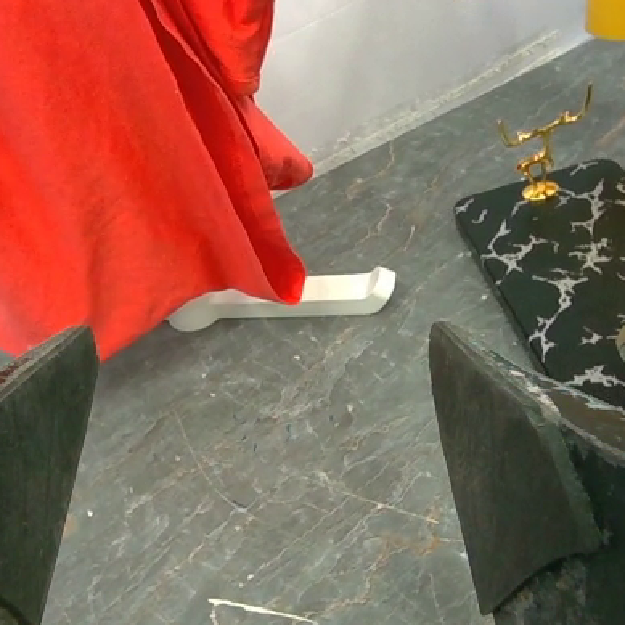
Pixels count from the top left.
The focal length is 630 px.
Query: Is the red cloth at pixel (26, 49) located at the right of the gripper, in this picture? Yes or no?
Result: no
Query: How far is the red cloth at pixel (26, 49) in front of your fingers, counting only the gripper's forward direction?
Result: Approximately 23.1 cm.
